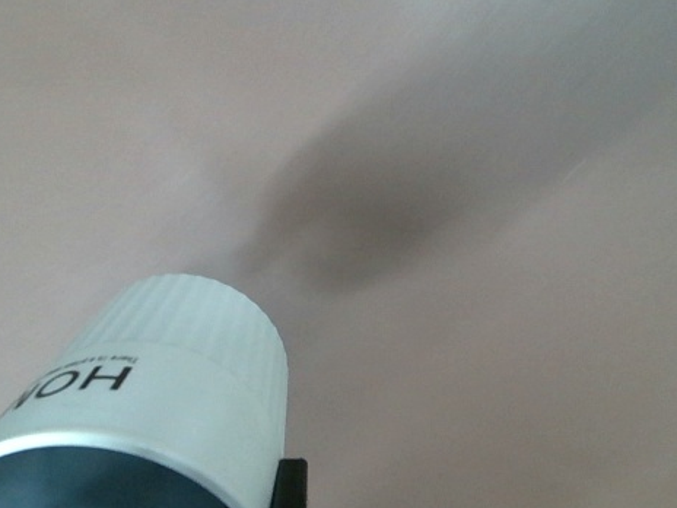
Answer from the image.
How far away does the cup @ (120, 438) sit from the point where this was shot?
113 millimetres
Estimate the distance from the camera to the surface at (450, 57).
265 millimetres
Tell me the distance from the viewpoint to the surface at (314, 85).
274 millimetres
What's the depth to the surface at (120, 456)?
191 millimetres
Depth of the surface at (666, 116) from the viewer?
263 millimetres
